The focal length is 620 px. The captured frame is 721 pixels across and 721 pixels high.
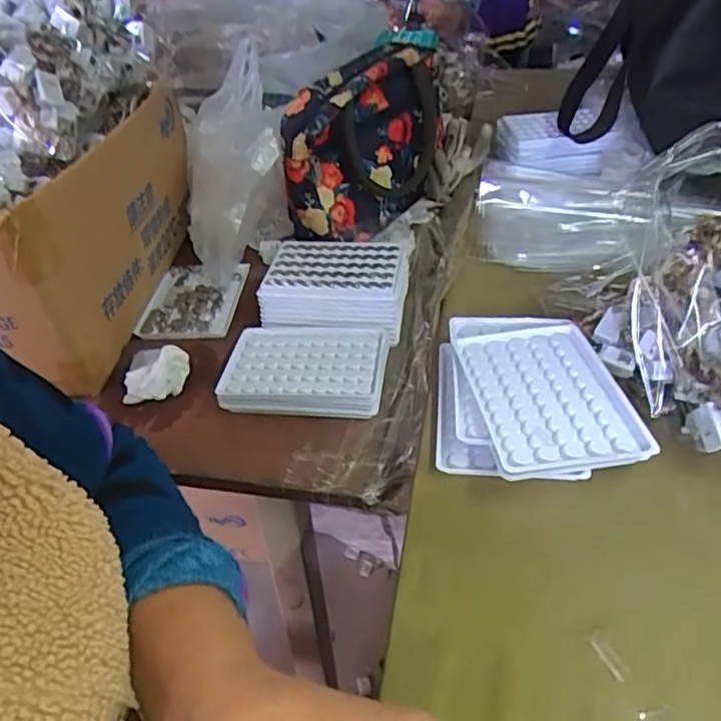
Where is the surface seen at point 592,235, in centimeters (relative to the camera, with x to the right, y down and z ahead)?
(22.1, -11.9, 59.2)

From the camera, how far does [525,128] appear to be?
72.2 cm

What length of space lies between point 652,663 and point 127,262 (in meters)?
0.507

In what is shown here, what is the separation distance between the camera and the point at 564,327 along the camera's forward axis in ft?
1.503

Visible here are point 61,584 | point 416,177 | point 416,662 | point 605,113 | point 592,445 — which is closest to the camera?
point 61,584

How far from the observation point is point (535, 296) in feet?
1.698

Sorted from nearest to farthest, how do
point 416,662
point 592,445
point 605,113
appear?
point 416,662 < point 592,445 < point 605,113

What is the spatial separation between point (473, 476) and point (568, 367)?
0.104 metres

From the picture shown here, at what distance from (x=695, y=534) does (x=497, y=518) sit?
110 mm

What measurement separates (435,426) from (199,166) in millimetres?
396

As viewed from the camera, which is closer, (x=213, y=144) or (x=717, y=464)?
(x=717, y=464)

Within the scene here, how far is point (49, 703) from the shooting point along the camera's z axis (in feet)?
0.718

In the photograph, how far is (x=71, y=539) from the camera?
254 mm

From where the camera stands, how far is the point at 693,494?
0.373m

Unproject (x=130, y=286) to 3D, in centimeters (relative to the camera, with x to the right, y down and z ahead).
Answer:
(-21.3, -6.8, 57.7)

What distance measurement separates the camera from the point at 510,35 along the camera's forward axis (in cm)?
144.6

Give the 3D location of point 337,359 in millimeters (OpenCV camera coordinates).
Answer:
(-19, 0, 512)

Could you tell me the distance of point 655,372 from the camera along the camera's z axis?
1.371ft

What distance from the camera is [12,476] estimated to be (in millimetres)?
230

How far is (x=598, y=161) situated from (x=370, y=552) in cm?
78.0

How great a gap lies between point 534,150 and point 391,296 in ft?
0.951

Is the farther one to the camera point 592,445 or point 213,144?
point 213,144
